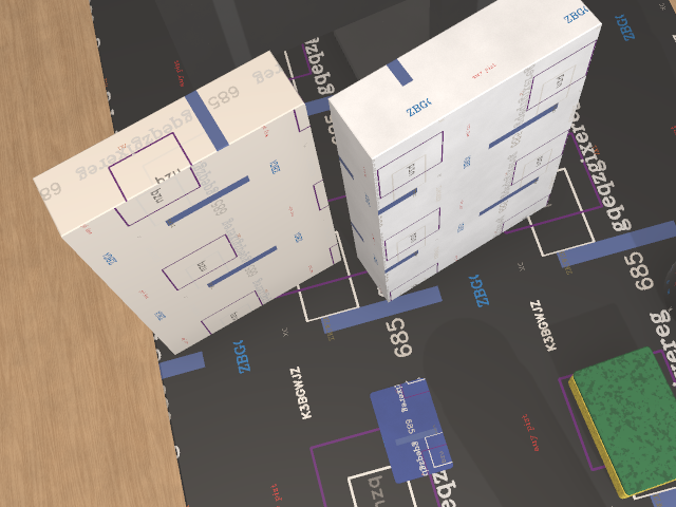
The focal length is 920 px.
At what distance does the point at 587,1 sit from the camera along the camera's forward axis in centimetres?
98.8

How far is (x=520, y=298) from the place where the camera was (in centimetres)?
87.5

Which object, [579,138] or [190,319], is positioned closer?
[190,319]

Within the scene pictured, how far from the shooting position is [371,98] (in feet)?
2.04

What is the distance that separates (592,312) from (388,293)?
192mm

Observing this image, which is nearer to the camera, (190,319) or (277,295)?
(190,319)

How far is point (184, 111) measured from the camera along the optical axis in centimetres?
63.0

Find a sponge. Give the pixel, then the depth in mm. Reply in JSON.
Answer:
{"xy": [636, 423], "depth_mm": 791}

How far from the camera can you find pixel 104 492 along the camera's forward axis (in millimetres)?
1779

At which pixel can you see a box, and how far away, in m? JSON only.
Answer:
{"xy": [459, 135], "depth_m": 0.651}

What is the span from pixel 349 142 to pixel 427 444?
0.32m

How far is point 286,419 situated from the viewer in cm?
85.2

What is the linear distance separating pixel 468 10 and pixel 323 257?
27.8 centimetres

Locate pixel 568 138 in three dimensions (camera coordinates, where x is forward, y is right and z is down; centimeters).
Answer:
(93.1, 23.3, -11.6)

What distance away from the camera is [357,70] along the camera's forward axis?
971mm

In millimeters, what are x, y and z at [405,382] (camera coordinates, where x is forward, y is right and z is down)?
(854, 62, 120)

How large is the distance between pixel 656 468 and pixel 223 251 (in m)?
0.41

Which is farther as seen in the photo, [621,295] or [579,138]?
[579,138]

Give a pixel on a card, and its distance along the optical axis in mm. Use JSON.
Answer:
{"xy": [411, 430], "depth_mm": 838}

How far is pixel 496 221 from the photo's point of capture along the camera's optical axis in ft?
2.82
